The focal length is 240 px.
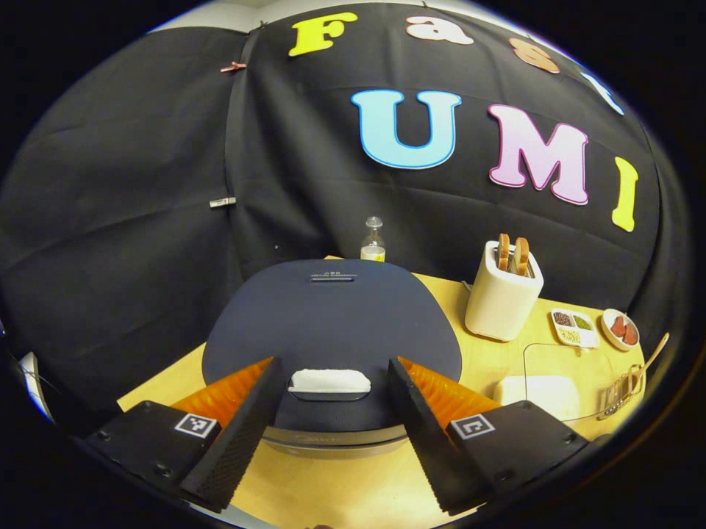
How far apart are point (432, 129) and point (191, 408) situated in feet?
2.506

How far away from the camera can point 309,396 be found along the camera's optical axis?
12.8 cm

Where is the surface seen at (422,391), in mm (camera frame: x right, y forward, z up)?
(38, 103, -75)

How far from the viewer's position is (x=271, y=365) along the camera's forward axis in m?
0.126

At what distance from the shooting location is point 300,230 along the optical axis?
82.7cm

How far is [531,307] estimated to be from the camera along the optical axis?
14.10 inches

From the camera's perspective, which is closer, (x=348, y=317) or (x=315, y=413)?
(x=315, y=413)

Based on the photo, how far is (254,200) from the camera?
801 millimetres

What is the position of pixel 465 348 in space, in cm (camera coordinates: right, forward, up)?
(22.7, 40.4, -18.8)

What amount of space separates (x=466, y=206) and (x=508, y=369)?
0.498m

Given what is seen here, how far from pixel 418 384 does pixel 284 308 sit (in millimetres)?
141

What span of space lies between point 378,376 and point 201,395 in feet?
0.377

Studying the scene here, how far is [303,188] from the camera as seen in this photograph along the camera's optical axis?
739 millimetres

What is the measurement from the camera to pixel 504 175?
0.527 m

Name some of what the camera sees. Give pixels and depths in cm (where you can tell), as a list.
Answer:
- white toaster (502, 297): 37.6 cm
- pale button (331, 380)
- small clear bottle (373, 241)
- wooden spoon handle (656, 352)
- chopstick holder (624, 393)
- yellow desk (333, 486)

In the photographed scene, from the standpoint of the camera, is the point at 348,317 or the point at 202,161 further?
the point at 202,161

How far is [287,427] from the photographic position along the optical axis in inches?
4.22

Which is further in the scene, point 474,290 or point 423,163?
point 423,163
